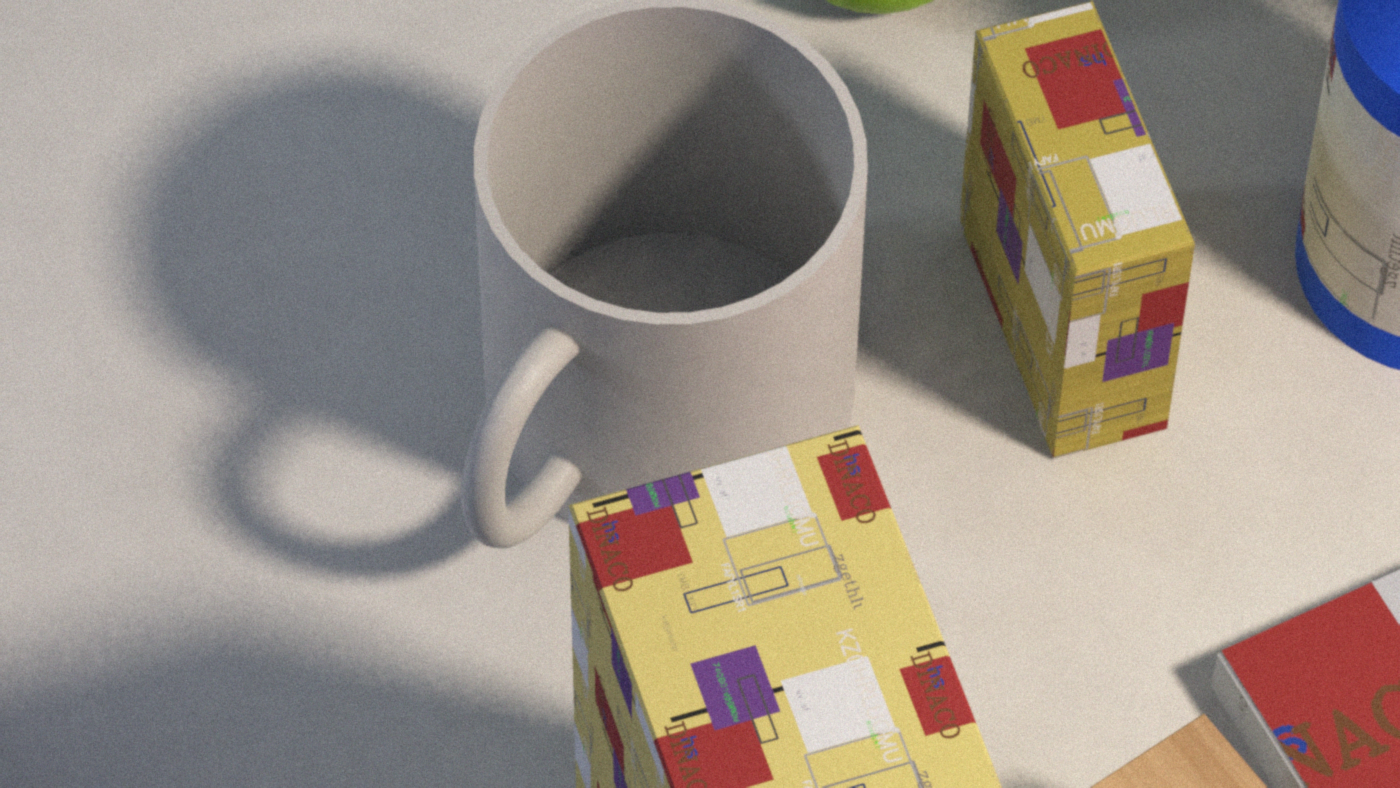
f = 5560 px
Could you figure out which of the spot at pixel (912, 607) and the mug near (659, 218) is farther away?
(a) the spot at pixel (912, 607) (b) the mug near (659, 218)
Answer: b
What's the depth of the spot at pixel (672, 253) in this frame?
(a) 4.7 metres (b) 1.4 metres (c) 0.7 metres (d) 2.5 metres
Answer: b
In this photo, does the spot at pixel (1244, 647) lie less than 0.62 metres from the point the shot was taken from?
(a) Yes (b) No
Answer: b
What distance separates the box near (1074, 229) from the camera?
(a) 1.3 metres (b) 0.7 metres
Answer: a
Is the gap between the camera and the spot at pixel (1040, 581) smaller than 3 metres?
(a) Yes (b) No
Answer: a
